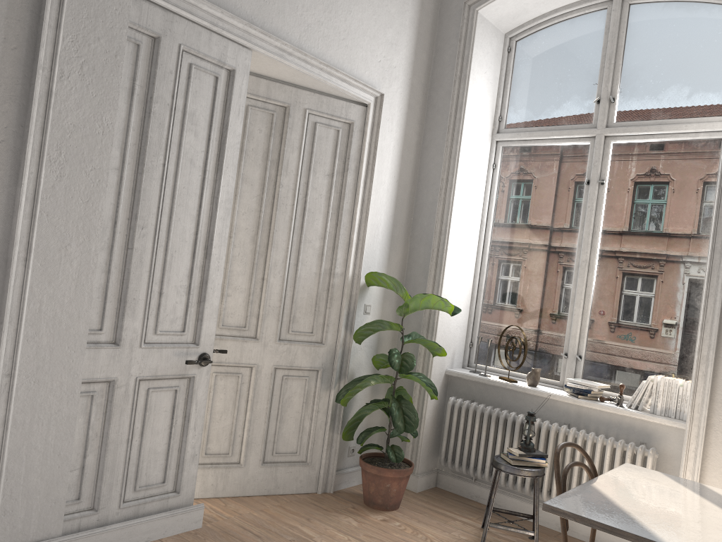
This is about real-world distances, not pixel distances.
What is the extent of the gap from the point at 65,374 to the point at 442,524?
2.60 metres

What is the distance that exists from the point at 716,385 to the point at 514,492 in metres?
1.66

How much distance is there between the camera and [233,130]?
363 cm

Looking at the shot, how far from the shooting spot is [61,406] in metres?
2.99

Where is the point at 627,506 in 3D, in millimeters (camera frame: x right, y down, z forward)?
(1098, 945, 2573)

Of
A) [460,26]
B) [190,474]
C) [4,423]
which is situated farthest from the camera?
[460,26]

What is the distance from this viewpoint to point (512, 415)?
14.7 ft

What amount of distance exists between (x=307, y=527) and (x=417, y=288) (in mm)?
1976

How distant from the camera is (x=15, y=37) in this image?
8.79 ft

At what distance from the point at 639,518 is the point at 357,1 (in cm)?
357

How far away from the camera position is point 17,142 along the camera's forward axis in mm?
2725

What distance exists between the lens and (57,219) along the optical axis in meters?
2.89

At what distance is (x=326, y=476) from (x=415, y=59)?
3.23 metres

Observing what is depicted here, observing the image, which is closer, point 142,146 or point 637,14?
point 142,146

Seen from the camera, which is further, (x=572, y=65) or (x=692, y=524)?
(x=572, y=65)

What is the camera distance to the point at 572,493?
2649 millimetres

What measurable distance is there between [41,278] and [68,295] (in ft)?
0.49

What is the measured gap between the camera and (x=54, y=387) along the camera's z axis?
2.95 m

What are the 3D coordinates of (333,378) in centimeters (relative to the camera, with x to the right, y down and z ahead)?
(-19, 73, 449)

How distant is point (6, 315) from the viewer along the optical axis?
2729 mm

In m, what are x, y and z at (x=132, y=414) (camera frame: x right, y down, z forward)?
(-1.21, 0.73, 3.30)

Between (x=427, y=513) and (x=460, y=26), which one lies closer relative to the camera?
(x=427, y=513)

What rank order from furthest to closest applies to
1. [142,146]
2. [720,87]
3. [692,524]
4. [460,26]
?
[460,26] > [720,87] > [142,146] > [692,524]
